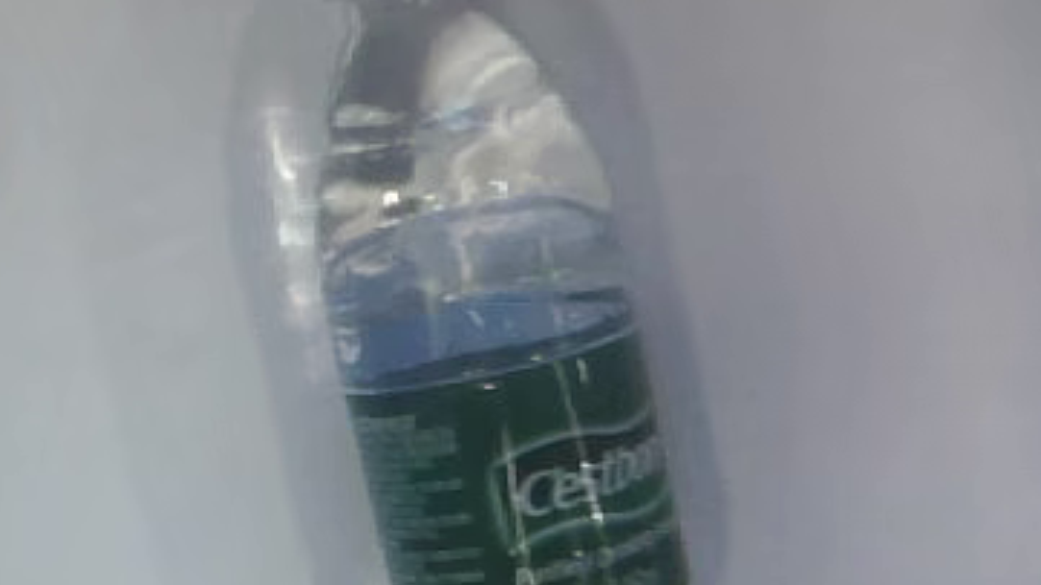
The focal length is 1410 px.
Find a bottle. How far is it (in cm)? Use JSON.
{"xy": [491, 364], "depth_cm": 25.5}
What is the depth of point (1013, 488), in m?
0.322
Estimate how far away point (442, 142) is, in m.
0.257
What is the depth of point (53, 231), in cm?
30.3
